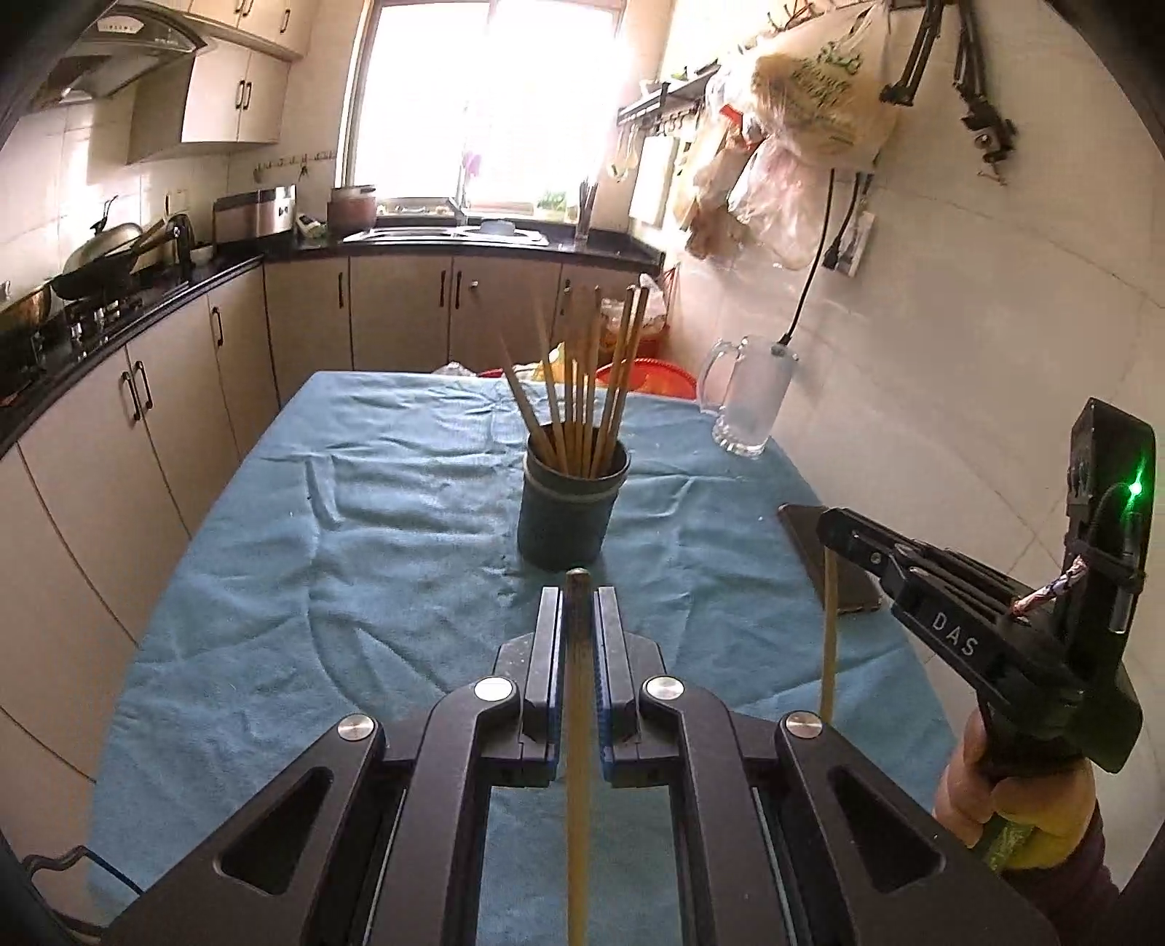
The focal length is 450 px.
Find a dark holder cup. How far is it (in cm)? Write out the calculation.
Location: (564, 517)
Edge pixels: (522, 501), (611, 508)
Size in pixels = sqrt((611 - 522)^2 + (508 - 501)^2) = 89 px
Actual size: about 7.0 cm
Depth = focal length * actual size / size in pixels = 450 * 7.0 / 89 = 35.4 cm
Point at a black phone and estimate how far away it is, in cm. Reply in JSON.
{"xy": [859, 596], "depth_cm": 39.5}
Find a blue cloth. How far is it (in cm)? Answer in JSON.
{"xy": [354, 573], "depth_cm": 33.0}
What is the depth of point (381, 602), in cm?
31.6
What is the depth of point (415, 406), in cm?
55.1
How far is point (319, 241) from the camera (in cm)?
128.9
